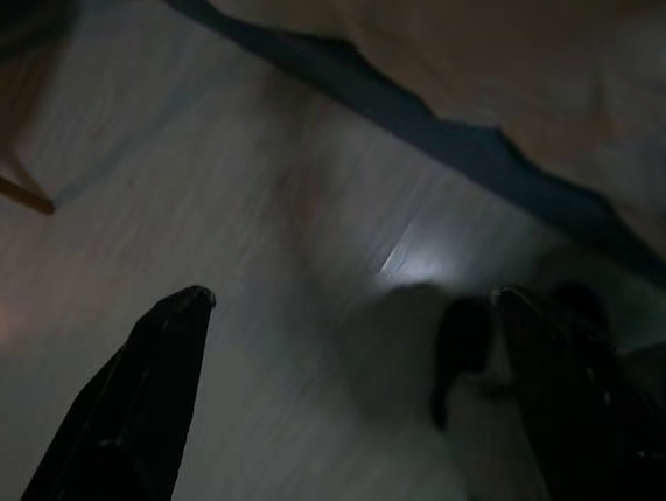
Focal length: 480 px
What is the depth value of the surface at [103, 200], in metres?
Close to 0.680 metres.

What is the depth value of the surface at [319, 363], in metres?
Close to 0.642 metres.

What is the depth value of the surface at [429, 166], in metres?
Close to 0.624 metres.

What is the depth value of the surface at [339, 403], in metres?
Close to 0.637 metres.

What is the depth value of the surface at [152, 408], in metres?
Close to 0.075 metres.

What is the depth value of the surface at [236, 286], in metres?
Close to 0.656 metres.

